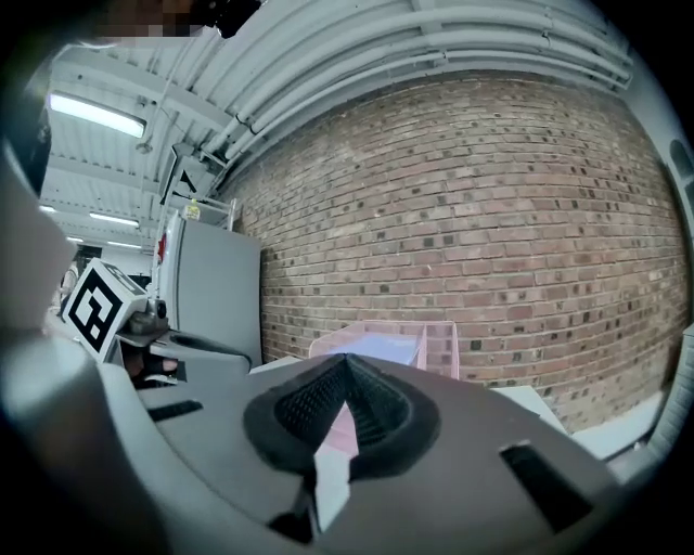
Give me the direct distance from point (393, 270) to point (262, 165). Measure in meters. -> 1.501 meters
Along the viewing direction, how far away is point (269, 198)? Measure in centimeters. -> 111.8 centimeters
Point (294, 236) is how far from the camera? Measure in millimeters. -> 946 millimeters
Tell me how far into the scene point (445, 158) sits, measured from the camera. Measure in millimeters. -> 576 millimeters
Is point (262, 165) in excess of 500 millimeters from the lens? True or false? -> True
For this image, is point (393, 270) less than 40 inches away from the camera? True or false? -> True
